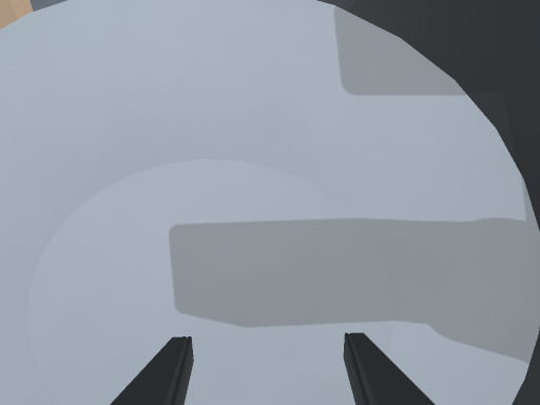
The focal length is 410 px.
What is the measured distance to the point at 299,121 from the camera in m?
0.14

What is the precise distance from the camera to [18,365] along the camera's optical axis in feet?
0.53

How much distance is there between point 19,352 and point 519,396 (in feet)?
0.72

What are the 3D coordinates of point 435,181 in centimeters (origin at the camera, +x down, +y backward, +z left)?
(-0.7, -14.3, -5.7)

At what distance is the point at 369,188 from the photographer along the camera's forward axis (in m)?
0.15

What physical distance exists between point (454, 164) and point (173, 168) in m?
0.10

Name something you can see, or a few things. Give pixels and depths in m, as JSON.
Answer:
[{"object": "plate", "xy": [251, 208], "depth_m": 0.150}]

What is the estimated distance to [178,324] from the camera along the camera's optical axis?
6.42 inches

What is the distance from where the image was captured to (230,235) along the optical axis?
0.15 meters

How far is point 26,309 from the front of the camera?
0.16 meters

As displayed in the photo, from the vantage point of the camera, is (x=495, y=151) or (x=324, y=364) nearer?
(x=495, y=151)

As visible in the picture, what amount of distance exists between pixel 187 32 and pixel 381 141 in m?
0.07

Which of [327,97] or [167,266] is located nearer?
[327,97]

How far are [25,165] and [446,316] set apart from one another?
0.16 metres

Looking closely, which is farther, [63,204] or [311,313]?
[311,313]

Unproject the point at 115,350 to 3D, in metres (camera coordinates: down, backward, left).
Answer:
(0.060, -0.165, 0.062)

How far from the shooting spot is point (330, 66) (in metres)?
0.13

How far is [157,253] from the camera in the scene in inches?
6.02
